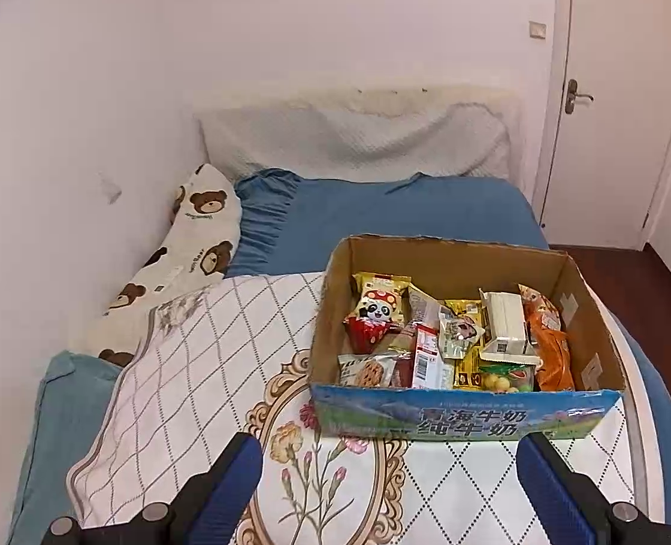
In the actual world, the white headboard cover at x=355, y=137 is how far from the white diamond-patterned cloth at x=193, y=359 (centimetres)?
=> 130.6
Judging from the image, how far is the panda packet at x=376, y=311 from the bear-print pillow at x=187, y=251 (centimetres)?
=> 100.4
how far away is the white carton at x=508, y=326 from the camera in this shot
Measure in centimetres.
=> 39.4
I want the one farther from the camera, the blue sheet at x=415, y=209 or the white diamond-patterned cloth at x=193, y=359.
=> blue sheet
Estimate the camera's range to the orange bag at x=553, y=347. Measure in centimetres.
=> 37.4
